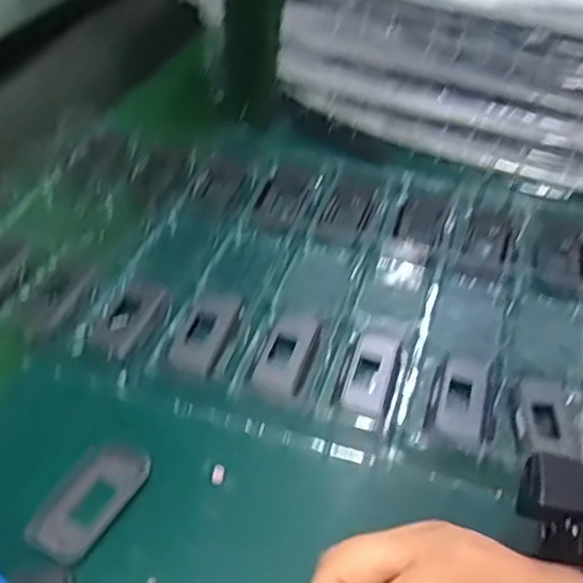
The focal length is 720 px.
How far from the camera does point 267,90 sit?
727mm

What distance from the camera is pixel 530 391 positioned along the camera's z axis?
0.470m

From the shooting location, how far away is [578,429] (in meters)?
0.453

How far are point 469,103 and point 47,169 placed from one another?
37.8cm

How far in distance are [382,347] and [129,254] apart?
0.223 metres

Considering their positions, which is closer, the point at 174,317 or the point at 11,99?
the point at 174,317

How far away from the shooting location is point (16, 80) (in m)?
1.092

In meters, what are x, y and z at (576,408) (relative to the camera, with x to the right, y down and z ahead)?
(0.183, 0.076, 0.465)

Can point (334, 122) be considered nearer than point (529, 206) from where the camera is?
No

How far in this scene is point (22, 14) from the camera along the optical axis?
1.316 meters

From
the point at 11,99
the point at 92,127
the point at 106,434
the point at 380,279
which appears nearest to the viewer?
the point at 106,434

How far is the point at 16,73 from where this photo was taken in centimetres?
108.2

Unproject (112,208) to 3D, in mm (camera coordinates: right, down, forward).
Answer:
(-152, -69, 612)

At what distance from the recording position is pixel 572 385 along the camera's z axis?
485 mm

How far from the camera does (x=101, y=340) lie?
48.2 centimetres

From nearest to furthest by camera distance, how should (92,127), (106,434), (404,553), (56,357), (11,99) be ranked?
(404,553)
(106,434)
(56,357)
(92,127)
(11,99)

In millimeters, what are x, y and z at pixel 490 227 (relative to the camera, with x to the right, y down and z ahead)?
(165, -51, 616)

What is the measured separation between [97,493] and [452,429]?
0.215m

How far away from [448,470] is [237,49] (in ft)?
1.469

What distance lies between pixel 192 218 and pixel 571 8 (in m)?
0.328

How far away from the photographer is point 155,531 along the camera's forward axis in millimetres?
385

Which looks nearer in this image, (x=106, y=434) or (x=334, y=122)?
(x=106, y=434)

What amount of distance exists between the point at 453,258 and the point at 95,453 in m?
0.314
